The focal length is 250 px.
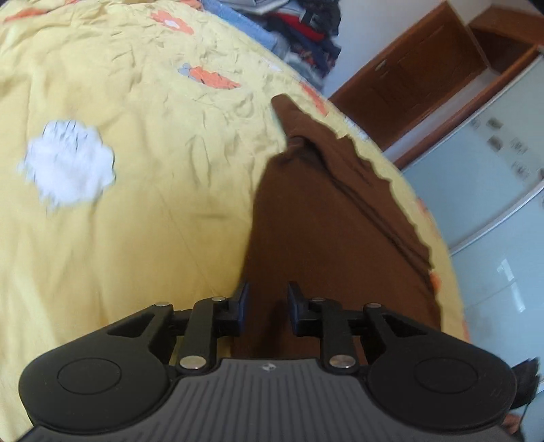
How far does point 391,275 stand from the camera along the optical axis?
31.2 centimetres

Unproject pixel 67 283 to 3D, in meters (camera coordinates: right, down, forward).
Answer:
(-0.097, 0.027, 0.092)

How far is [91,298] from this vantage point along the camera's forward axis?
0.097m

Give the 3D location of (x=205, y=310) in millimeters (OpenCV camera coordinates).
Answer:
(-24, 32, 91)

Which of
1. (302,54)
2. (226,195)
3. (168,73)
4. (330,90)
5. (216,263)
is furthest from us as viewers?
(330,90)

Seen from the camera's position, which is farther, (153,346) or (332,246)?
(332,246)

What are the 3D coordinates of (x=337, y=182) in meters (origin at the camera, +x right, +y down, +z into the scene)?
(0.095, -0.061, 0.343)

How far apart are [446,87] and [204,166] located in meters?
2.772

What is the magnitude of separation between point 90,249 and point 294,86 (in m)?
0.537

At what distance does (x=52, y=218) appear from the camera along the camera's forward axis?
9.8cm

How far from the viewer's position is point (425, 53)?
1.614 meters

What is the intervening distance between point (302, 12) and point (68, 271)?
1942 mm

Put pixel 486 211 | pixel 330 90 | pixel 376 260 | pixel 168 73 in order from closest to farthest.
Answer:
pixel 168 73
pixel 376 260
pixel 486 211
pixel 330 90

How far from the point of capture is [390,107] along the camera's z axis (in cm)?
209.4

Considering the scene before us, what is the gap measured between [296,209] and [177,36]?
329 mm

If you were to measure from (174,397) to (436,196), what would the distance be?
57.26 inches

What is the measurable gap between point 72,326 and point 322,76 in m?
2.218

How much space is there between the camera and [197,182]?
7.09 inches

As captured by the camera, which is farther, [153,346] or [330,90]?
[330,90]

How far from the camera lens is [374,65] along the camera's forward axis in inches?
71.86

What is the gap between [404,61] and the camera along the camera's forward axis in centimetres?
173.0

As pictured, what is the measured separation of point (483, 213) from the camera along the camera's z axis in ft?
2.819

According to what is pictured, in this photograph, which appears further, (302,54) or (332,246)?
(302,54)
